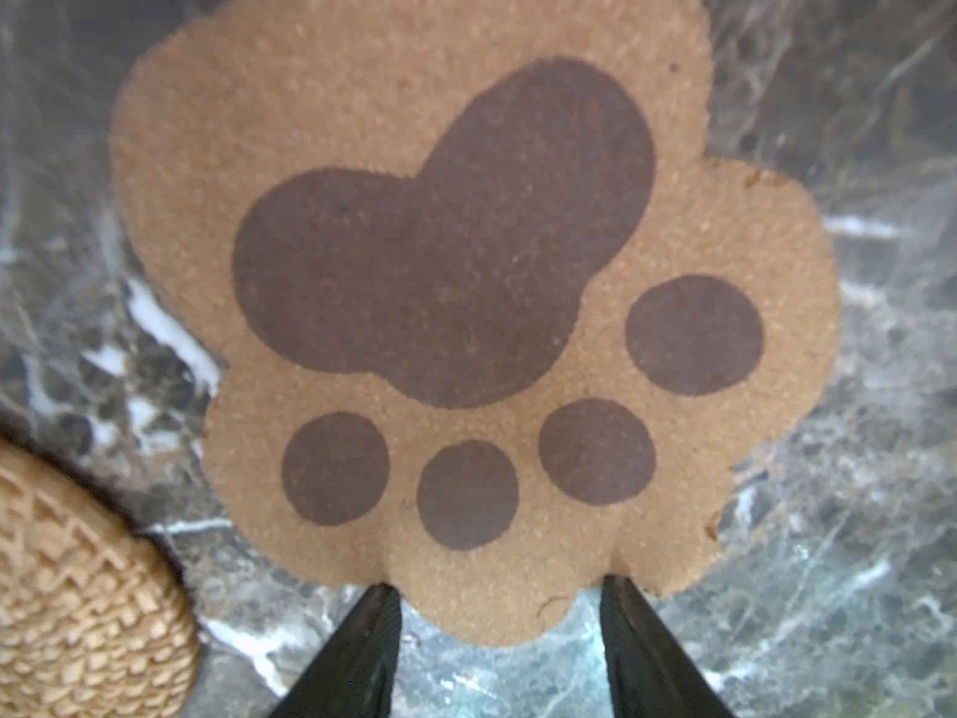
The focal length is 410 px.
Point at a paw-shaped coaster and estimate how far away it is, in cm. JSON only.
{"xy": [461, 255], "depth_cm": 6.6}
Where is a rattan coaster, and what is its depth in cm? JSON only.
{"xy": [27, 585], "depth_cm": 9.1}
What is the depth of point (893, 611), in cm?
10.5
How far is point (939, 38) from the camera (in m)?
0.063
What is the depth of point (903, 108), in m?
0.066
